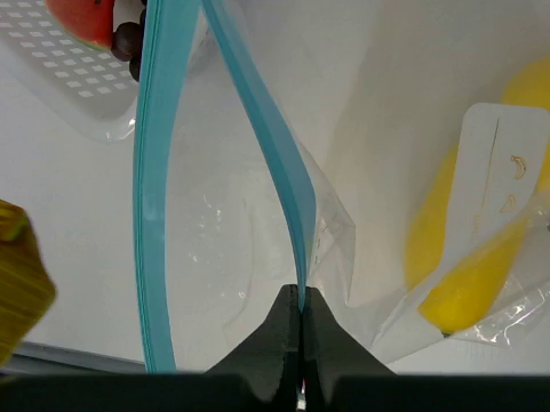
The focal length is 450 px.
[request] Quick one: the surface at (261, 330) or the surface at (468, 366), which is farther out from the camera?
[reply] the surface at (468, 366)
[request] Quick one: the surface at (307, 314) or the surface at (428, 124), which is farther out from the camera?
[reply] the surface at (428, 124)
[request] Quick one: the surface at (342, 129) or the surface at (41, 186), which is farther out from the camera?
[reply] the surface at (41, 186)
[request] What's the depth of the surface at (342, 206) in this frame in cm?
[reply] roughly 32.9 cm
